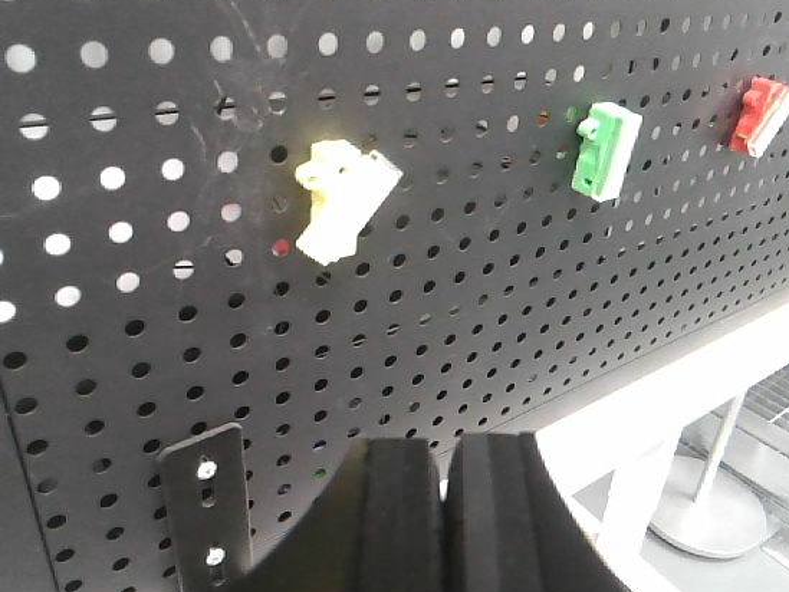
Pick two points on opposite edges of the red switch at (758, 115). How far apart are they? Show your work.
True size ≈ 2.0 cm
Opposite edges: (744, 108), (779, 127)
Size in pixels = sqrt((779 - 744)^2 + (127 - 108)^2) = 40 px
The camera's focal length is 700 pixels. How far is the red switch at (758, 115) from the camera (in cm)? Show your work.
Depth = focal length * true size / size in pixels = 700 * 2.0 / 40 = 35.0 cm
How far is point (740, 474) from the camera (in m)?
1.590
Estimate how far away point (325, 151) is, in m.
0.219
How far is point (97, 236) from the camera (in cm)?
19.4
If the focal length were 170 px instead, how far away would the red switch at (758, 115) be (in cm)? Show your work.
Depth = focal length * true size / size in pixels = 170 * 2.0 / 40 = 8.5 cm
